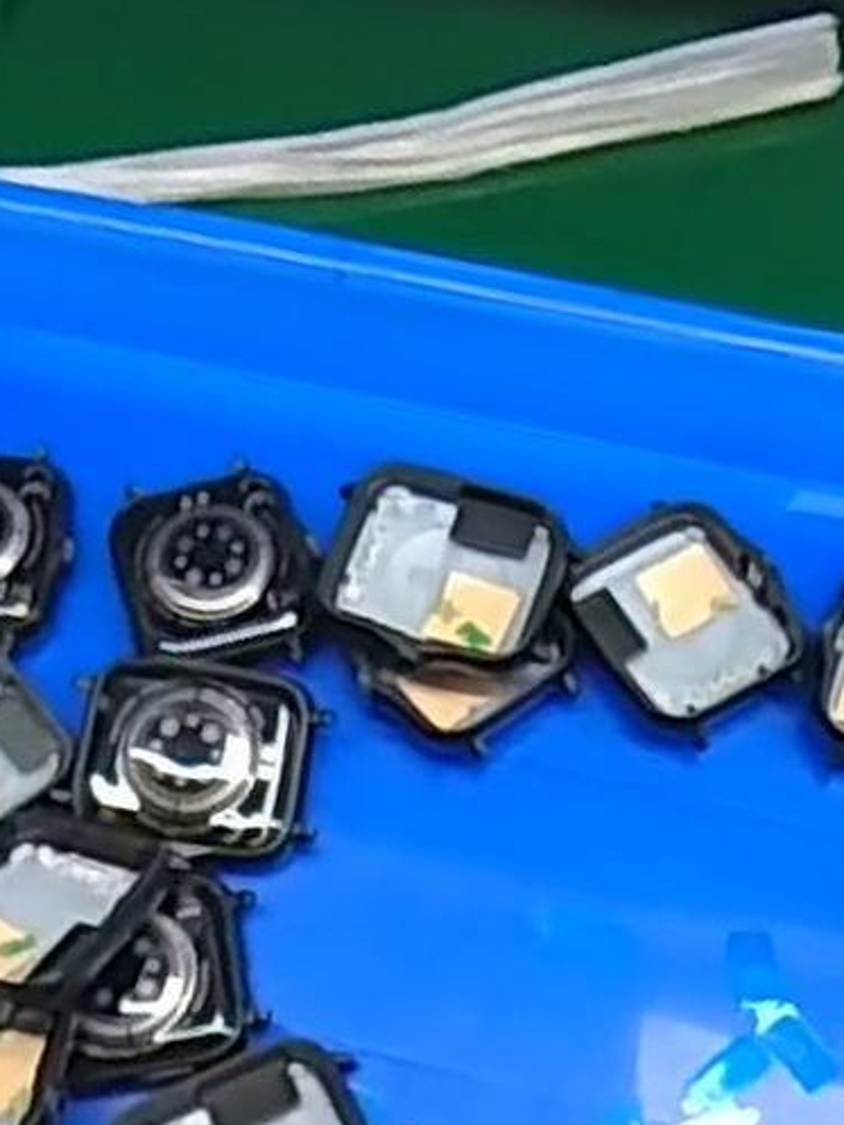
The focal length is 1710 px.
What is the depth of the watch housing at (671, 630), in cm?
33.3
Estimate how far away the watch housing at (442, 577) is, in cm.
33.1
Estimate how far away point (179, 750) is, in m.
0.31
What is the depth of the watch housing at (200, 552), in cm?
33.7
